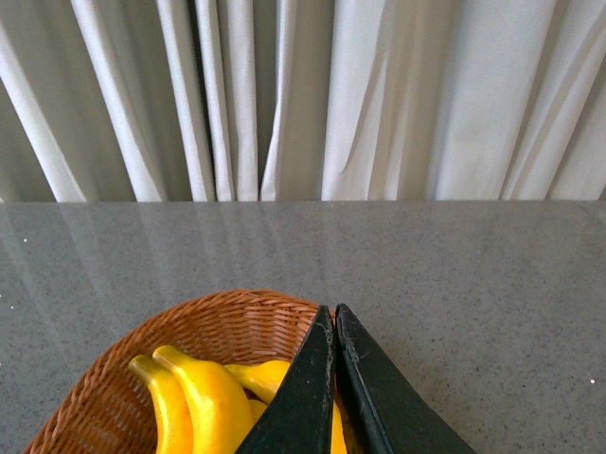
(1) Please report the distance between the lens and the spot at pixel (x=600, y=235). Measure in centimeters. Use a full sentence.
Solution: The spot at pixel (x=600, y=235) sits 52.8 centimeters from the camera.
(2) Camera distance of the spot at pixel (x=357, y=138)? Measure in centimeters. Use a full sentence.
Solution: Relative to the camera, the spot at pixel (x=357, y=138) sits at a depth of 54.4 centimeters.
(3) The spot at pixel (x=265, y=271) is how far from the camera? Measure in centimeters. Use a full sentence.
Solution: The camera is separated from the spot at pixel (x=265, y=271) by 47.3 centimeters.
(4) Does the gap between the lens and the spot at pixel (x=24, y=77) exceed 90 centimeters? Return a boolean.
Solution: False
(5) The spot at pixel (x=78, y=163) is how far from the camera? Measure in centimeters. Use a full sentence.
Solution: The spot at pixel (x=78, y=163) sits 60.2 centimeters from the camera.
